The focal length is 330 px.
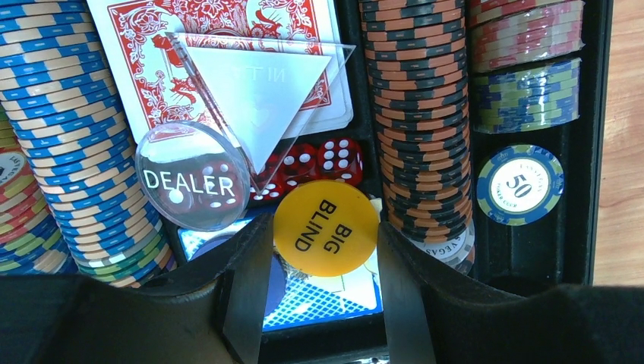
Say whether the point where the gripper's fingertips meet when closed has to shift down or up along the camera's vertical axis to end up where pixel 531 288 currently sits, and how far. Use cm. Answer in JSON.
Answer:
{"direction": "down", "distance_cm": 3.9}

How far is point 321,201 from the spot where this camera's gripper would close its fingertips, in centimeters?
2.1

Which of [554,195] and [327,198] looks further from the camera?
[554,195]

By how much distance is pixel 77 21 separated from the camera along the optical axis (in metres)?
0.120

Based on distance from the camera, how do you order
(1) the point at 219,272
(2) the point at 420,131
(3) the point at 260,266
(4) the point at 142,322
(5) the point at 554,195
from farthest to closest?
(5) the point at 554,195 > (2) the point at 420,131 > (3) the point at 260,266 > (1) the point at 219,272 > (4) the point at 142,322

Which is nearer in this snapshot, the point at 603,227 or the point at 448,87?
the point at 448,87

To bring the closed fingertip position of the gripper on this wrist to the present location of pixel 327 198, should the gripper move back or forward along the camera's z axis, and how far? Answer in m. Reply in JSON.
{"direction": "back", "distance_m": 0.018}

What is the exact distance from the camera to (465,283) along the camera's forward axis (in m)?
0.078

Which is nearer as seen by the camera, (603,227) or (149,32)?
(149,32)

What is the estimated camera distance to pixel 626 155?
0.593 ft

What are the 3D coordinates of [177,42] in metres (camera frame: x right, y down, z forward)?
(-0.058, -0.056, 0.126)

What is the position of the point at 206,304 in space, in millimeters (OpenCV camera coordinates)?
(-23, 22, 61)

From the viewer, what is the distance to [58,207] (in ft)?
0.422

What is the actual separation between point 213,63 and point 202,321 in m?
0.099

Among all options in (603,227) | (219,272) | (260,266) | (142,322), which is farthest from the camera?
(603,227)

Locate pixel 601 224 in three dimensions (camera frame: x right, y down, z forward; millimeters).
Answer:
(163, 24, 193)

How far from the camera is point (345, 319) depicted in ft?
0.557

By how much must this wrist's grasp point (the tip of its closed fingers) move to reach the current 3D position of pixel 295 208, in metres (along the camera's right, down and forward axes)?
(-0.012, -0.009, -0.016)

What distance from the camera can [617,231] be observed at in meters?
0.194

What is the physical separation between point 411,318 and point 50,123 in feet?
0.459

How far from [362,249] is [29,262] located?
14.5 cm

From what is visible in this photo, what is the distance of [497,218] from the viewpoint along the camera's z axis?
159mm

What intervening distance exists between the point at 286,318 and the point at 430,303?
11.8 centimetres

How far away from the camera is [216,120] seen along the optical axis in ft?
0.445

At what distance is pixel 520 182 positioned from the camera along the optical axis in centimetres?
15.3

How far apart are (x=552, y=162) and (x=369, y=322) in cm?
11.8

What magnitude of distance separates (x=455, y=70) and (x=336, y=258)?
0.089 metres
